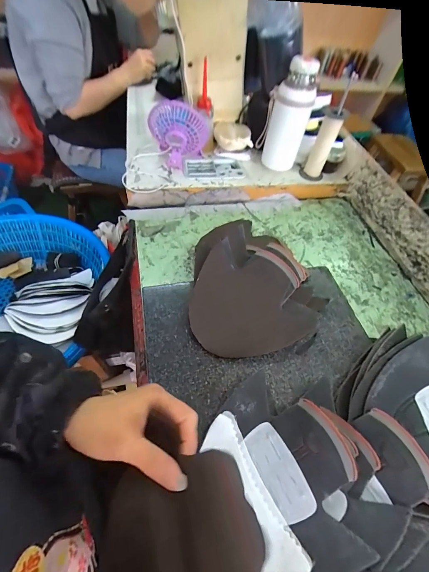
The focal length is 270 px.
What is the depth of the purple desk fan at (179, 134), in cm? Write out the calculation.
Edges: (179, 100), (179, 169)
True span ≈ 15.5 cm
Span in pixels = 169 - 100 = 69 px
Distance = focal length * true span / span in pixels = 270 * 15.5 / 69 = 60.7 cm
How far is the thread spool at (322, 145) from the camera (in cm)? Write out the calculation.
Edges: (338, 110), (307, 179)
True span ≈ 17.7 cm
Span in pixels = sqrt((338 - 307)^2 + (179 - 110)^2) = 76 px
Distance = focal length * true span / span in pixels = 270 * 17.7 / 76 = 62.9 cm
